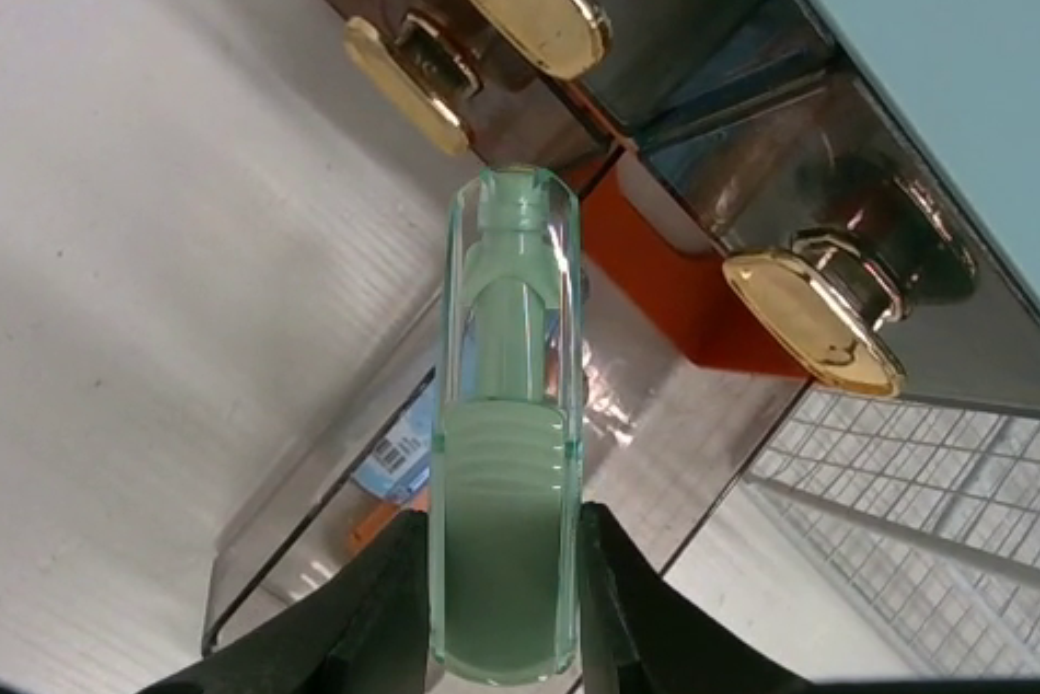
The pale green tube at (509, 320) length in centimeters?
8.1 centimetres
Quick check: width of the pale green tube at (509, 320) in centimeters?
2.4 centimetres
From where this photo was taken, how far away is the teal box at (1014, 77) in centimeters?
12.8 centimetres
